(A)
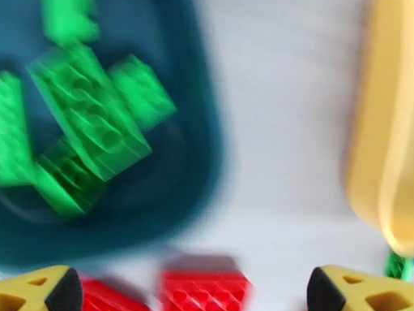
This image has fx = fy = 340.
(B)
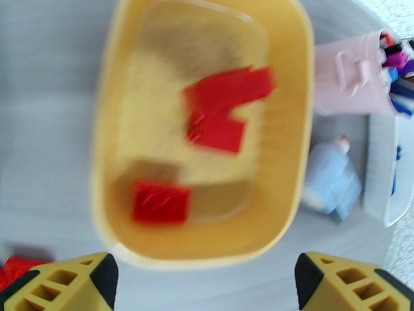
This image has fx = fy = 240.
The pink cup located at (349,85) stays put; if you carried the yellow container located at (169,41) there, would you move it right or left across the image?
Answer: Right
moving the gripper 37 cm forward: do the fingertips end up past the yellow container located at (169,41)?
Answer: Yes
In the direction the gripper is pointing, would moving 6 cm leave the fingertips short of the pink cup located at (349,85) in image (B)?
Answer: Yes
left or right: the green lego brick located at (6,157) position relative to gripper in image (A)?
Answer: Left
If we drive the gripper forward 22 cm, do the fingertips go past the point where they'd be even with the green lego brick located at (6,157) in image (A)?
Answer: Yes
